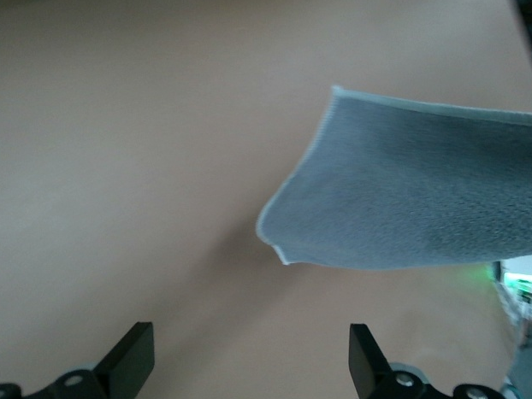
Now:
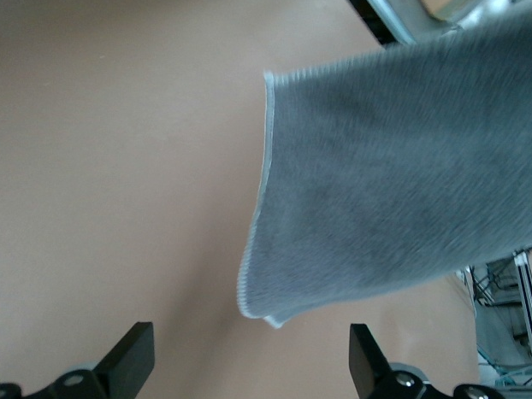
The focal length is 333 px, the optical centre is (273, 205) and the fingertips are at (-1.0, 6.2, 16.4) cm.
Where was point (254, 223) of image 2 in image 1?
[285, 181]
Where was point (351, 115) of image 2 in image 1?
[380, 136]
